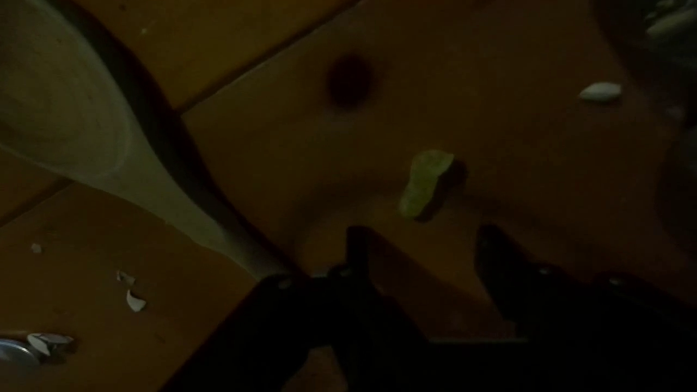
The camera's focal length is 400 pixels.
the peanut major axis length: 1.2 in.
the peanut grip opening: 0.5 in.
camera depth of the peanut: 6.1 in.
